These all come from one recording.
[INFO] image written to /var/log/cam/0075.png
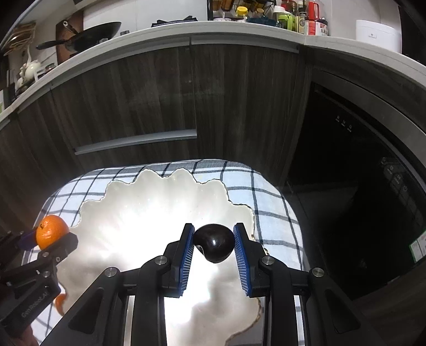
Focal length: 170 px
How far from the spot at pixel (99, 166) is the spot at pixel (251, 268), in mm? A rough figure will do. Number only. 822
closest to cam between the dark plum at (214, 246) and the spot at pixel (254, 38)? dark plum at (214, 246)
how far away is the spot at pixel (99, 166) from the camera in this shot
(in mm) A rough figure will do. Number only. 674
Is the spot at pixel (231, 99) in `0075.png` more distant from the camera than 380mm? yes
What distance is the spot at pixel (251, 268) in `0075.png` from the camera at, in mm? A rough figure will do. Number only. 68
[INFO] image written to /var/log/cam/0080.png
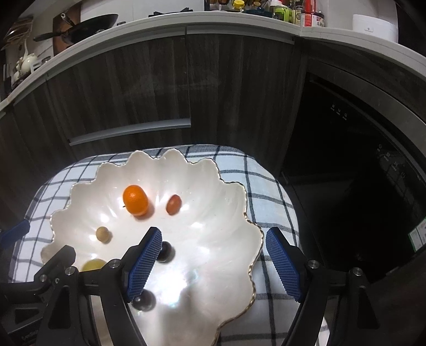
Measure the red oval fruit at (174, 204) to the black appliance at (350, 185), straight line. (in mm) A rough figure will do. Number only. 427
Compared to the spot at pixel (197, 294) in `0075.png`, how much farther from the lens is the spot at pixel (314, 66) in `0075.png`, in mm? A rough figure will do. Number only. 233
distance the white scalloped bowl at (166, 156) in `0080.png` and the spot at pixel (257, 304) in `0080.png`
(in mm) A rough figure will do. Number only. 242
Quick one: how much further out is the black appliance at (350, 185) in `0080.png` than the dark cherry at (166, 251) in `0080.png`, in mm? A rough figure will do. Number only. 158
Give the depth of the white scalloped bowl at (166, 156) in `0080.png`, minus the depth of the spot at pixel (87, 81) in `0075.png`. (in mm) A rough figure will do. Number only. -164
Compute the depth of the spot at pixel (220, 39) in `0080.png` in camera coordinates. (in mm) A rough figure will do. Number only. 412
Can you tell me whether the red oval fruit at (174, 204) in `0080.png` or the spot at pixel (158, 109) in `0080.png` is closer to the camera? red oval fruit at (174, 204) in `0080.png`
